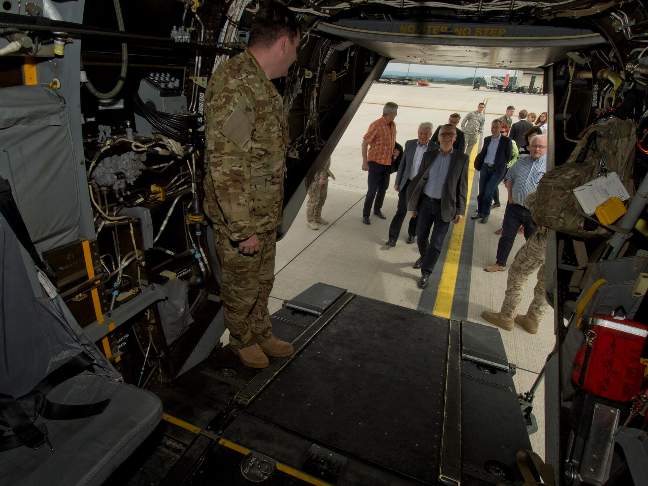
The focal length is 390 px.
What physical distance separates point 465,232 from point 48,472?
6493 mm

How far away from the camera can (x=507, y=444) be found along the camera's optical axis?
6.99ft

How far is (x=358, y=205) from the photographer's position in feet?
25.5

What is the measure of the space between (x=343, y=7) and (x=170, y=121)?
1.66 m

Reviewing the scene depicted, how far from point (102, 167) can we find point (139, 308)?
832 mm

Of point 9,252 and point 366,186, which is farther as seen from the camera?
point 366,186

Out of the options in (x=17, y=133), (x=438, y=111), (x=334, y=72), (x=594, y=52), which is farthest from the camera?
(x=438, y=111)

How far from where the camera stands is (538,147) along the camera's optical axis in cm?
456

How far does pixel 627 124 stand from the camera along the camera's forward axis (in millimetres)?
2400

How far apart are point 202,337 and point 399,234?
13.7 ft

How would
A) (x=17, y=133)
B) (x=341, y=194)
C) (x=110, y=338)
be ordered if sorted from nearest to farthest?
(x=17, y=133) < (x=110, y=338) < (x=341, y=194)

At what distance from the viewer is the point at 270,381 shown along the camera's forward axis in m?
2.37

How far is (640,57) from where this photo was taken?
228cm

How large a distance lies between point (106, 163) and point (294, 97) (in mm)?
2149

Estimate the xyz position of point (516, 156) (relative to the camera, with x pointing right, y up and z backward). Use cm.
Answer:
(312, 141, -641)

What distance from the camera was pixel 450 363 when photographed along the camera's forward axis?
2794mm

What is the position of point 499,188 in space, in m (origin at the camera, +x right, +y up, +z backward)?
(4.31, 1.35, -9.73)

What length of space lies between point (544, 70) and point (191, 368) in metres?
4.17

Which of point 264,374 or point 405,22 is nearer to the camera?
point 264,374

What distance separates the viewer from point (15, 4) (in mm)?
1368

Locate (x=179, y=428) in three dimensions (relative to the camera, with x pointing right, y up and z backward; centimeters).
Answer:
(-74, -95, -199)

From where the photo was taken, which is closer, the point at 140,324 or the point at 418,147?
the point at 140,324

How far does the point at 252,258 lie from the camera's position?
92.3 inches
